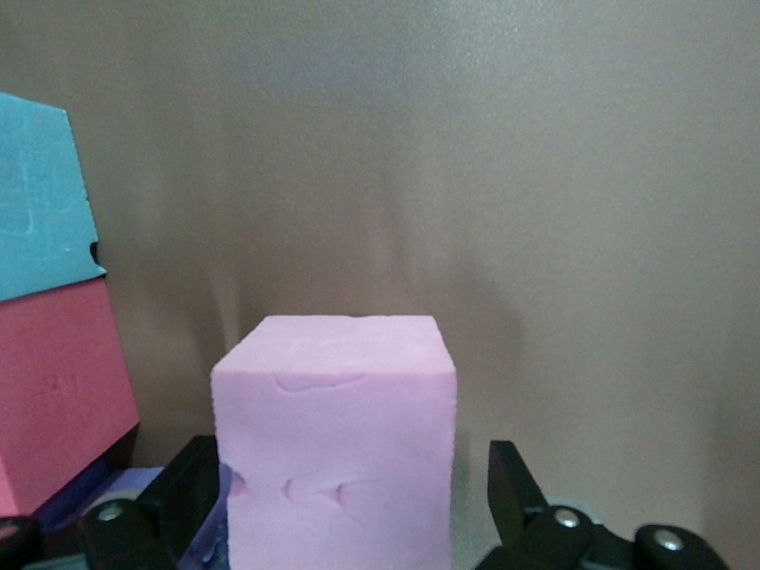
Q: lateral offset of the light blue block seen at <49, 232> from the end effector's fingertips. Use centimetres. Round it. 10 to the left
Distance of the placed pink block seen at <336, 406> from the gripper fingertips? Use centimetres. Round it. 6
